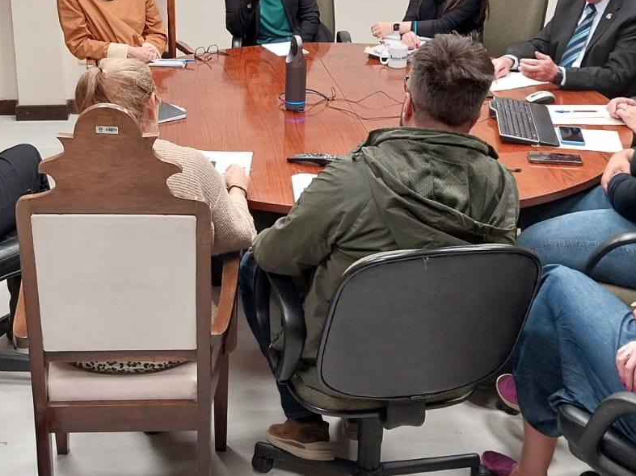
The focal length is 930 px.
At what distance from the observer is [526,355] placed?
2279 mm

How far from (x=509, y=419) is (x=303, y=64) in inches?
51.5

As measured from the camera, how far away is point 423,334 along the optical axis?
200 cm

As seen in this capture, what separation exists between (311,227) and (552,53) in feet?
7.36

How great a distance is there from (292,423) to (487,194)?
0.91 metres

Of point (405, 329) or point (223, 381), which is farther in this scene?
point (223, 381)

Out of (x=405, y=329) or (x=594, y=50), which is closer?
(x=405, y=329)

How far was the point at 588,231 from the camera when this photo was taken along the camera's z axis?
2677 millimetres

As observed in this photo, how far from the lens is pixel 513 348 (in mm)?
2195

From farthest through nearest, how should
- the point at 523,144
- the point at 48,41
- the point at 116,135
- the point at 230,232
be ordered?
1. the point at 48,41
2. the point at 523,144
3. the point at 230,232
4. the point at 116,135

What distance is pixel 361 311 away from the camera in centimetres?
192

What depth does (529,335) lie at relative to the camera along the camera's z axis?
2256 mm

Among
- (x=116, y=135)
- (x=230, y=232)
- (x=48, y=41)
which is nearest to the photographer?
(x=116, y=135)

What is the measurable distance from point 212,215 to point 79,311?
379 mm

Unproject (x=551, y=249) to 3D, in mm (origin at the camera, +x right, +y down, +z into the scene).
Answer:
(656, 29, 2704)

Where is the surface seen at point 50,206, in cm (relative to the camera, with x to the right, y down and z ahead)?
(-54, -6, 186)

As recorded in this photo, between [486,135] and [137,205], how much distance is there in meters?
1.50

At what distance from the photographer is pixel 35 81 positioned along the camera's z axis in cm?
510

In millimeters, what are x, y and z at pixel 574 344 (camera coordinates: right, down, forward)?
(568, 232, 2154)

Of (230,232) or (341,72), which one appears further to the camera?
(341,72)

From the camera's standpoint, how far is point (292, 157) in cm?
275

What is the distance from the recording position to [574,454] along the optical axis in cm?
210

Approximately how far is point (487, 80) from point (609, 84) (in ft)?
5.42
